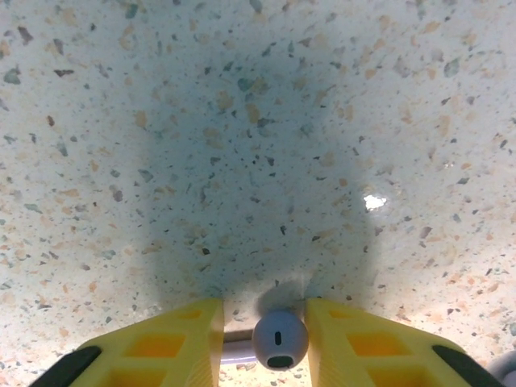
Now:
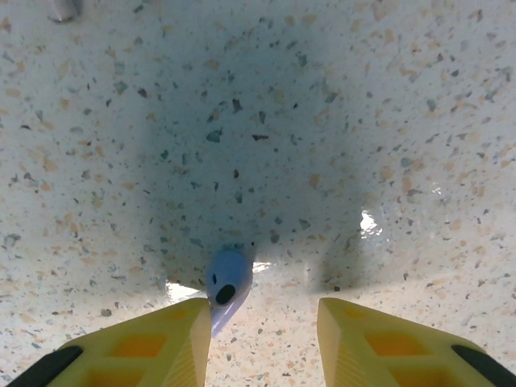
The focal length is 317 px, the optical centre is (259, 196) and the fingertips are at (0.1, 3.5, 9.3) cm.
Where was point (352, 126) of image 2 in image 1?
[167, 46]
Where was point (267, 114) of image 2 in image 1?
[63, 42]
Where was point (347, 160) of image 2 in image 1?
[171, 89]
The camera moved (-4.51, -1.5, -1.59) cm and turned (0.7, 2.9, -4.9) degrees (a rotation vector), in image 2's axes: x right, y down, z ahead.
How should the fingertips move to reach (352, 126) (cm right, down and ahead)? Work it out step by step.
In image 1: (167, 46)
Lens distortion: small
Without the rotation = (167, 46) rotated by (-0.7, -2.9, 4.9) degrees = (163, 40)
Parallax in x = 163 - 352 = -189 px
Pixels from centre = 163 - 259 = -96 px
Depth = (focal length * move right - pixels from centre * move ahead) / parallax = (317 * (-4.51) - (-96) * (-1.59)) / (-189) = (-1429.67 - 152.64) / (-189) = -1582.31 / (-189) = 8.4 cm
Right of the camera = (x - centre x) * depth / focal length = (352 - 259) * 8.4 / 317 = 2.5 cm
Down from the camera = (y - centre y) * depth / focal length = (126 - 196) * 8.4 / 317 = -1.9 cm
From the fingertips = (right, down, depth) - fingertips = (2.5, -1.9, 8.4) - (0.1, 3.5, 9.3) = (2.4, -5.4, -0.9) cm
Between the fingers? no
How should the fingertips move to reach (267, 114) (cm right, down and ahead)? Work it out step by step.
In image 1: (63, 42)
Lens distortion: small
Without the rotation = (63, 42) rotated by (-0.7, -2.9, 4.9) degrees = (56, 25)
Parallax in x = 56 - 267 = -211 px
Pixels from centre = 56 - 259 = -203 px
Depth = (focal length * move right - pixels from centre * move ahead) / parallax = (317 * (-4.51) - (-203) * (-1.59)) / (-211) = (-1429.67 - 322.77) / (-211) = -1752.44 / (-211) = 8.3 cm
Right of the camera = (x - centre x) * depth / focal length = (267 - 259) * 8.3 / 317 = 0.2 cm
Down from the camera = (y - centre y) * depth / focal length = (114 - 196) * 8.3 / 317 = -2.1 cm
From the fingertips = (right, down, depth) - fingertips = (0.2, -2.1, 8.3) - (0.1, 3.5, 9.3) = (0.1, -5.6, -1.0) cm
Between the fingers? no
